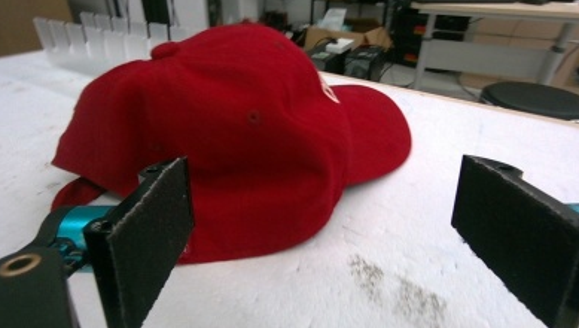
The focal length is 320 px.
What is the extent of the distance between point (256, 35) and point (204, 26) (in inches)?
92.23

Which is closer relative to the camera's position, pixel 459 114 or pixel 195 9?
pixel 459 114

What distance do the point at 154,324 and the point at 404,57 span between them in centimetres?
291.1

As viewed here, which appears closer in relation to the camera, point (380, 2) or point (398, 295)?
point (398, 295)

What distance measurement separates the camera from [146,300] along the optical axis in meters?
0.072

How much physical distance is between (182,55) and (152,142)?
0.049m

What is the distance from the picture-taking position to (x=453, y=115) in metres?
0.347

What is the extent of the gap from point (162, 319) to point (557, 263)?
0.150 meters

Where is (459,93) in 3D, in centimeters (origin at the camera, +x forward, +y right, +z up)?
(223.4, 117.7, 49.1)

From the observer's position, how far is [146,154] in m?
0.181

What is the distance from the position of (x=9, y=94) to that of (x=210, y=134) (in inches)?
14.33

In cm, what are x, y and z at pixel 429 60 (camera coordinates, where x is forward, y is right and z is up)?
(168.9, 73.5, 54.3)

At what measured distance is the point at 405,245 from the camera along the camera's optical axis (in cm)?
19.1

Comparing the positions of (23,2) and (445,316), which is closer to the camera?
(445,316)

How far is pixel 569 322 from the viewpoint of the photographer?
66 mm

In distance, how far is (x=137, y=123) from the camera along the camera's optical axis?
16.9 centimetres

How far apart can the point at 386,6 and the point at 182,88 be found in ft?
9.691

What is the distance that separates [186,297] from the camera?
15.9 centimetres

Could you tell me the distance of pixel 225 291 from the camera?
0.534 ft

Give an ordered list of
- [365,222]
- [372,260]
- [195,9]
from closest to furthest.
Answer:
[372,260] < [365,222] < [195,9]

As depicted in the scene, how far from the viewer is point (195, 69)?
165mm

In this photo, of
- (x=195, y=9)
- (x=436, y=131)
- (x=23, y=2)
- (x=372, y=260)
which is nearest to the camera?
(x=372, y=260)

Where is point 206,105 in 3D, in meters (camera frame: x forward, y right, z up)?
(0.160, -0.041, 0.029)
